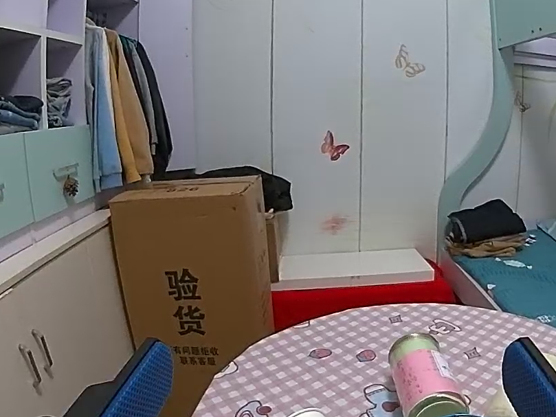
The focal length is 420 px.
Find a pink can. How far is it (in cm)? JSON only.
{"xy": [430, 396], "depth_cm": 38.2}
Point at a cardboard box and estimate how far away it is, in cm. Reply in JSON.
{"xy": [190, 240], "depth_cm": 114.5}
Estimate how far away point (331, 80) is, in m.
1.761
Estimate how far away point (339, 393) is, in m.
0.487
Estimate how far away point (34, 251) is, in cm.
82.2
